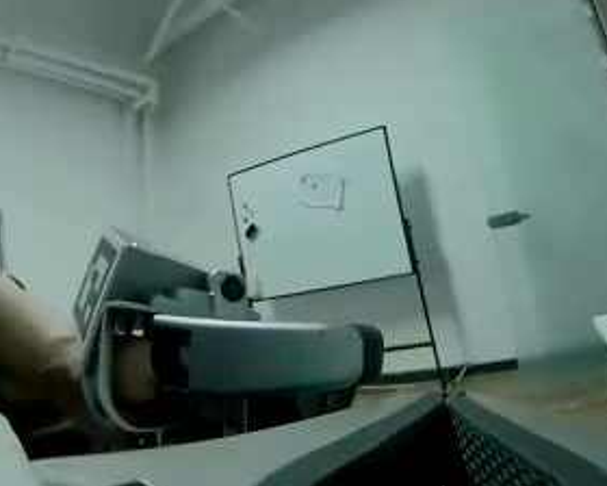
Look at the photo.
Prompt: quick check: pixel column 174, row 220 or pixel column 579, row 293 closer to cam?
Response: Going with pixel column 579, row 293.

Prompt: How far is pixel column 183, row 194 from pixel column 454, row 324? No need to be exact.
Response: That's roughly 2.5m.

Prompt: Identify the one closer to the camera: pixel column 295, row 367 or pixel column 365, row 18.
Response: I'd say pixel column 295, row 367.

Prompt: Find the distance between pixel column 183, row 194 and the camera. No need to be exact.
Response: The depth is 3.1m.

